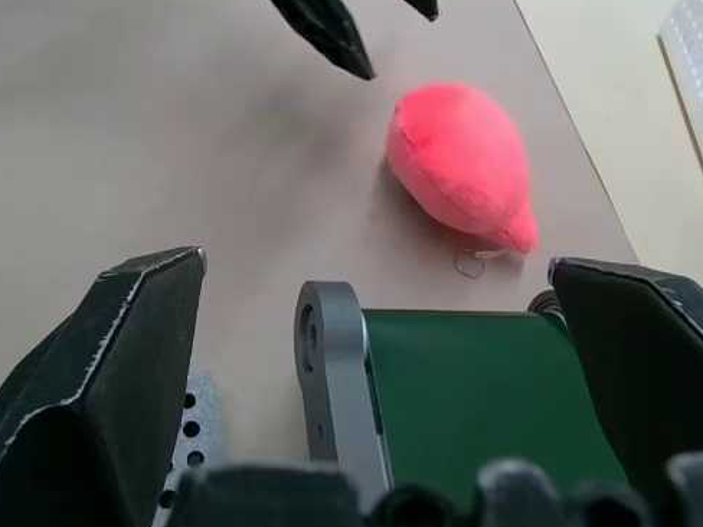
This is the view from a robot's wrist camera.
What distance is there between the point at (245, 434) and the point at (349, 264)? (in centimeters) 9.4 centimeters.
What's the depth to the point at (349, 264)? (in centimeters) 27.2 centimeters.
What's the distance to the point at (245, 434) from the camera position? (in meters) 0.214 meters.
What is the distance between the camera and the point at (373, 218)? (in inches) 11.4 inches.
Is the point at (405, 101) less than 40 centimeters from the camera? Yes.
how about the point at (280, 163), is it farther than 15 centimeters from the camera Yes.
